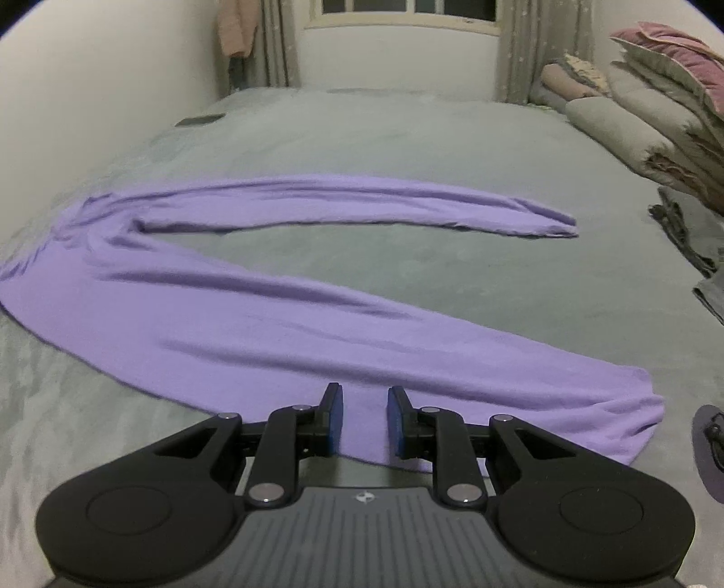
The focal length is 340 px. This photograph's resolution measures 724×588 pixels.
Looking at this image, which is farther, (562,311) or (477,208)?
(477,208)

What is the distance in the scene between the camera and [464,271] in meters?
0.264

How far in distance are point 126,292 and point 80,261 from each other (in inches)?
5.54

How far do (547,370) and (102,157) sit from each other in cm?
180.4

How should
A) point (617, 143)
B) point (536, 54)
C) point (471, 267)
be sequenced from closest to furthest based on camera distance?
point (471, 267) < point (617, 143) < point (536, 54)

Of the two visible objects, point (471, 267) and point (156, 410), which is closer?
point (156, 410)

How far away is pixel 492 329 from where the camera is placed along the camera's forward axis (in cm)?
21.1

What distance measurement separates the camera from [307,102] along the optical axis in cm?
92.8

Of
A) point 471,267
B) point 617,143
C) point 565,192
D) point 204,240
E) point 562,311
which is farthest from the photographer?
point 617,143

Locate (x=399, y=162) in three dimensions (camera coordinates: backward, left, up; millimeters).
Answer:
(-456, -53, 220)

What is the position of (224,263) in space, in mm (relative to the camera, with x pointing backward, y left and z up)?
(-268, 118, 42)

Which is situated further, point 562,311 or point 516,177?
point 516,177

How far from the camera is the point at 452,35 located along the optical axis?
5.486ft

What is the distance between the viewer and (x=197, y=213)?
0.339m

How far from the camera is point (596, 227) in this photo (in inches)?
13.12

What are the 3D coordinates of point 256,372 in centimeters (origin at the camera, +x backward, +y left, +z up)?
(-18.9, 6.2, -3.5)

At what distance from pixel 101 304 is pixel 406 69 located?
245.1 cm

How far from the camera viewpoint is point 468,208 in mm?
335

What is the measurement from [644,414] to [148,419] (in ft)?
1.009

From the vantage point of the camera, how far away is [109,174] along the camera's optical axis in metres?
0.535

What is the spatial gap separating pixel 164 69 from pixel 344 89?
47.69 inches

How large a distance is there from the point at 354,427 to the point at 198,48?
255.6 cm

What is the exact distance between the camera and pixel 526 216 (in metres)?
0.327
